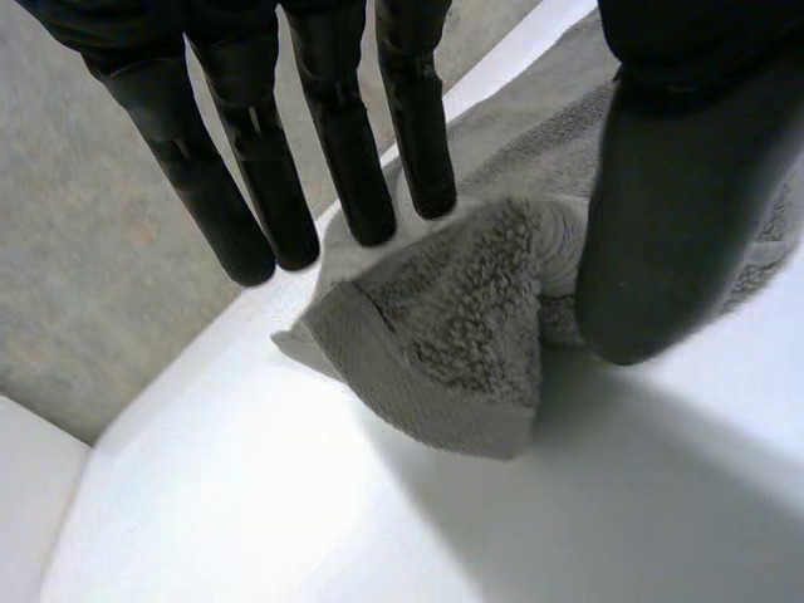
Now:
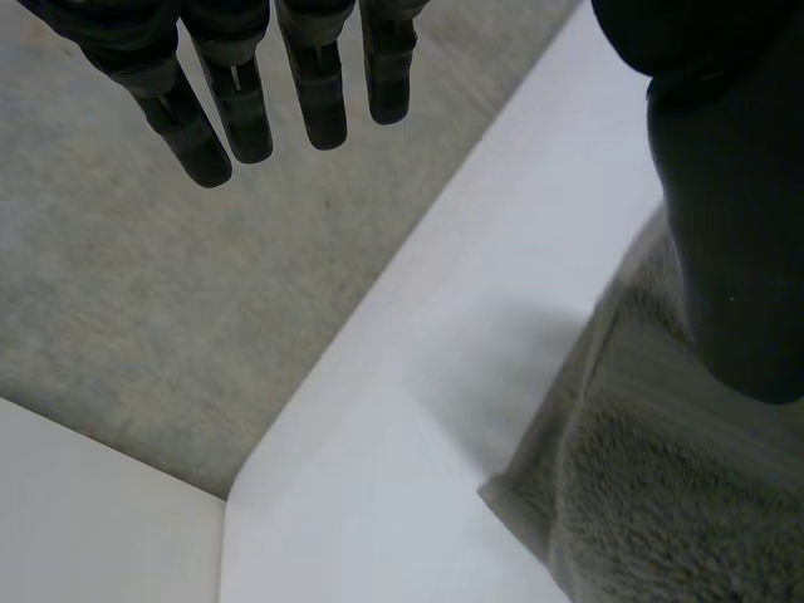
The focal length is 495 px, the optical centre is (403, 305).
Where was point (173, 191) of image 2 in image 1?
[85, 174]
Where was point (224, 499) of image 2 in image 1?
[91, 446]
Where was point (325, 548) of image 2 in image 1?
[154, 471]
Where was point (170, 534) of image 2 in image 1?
[32, 465]
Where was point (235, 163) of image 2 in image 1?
[144, 160]
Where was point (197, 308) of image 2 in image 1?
[92, 276]
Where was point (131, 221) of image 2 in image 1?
[41, 193]
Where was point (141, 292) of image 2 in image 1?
[41, 254]
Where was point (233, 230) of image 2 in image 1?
[134, 215]
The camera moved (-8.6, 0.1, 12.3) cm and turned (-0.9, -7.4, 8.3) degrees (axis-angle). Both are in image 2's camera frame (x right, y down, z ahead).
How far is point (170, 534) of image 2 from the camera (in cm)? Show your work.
In image 1: (32, 465)
Lens distortion: small
With the camera's turn undone = (32, 465) rotated by (0.9, 7.4, -8.3) degrees = (148, 487)
Shift in y = 487 - 534 = -47 px
Pixels from centre = 487 - 305 = 182 px
Depth = (focal length × move down - pixels from centre × move ahead) / shift = (495 × 0.1 - 182 × 12.3) / (-47) = (49.5 - 2238.6) / (-47) = -2189.1 / (-47) = 46.6 cm
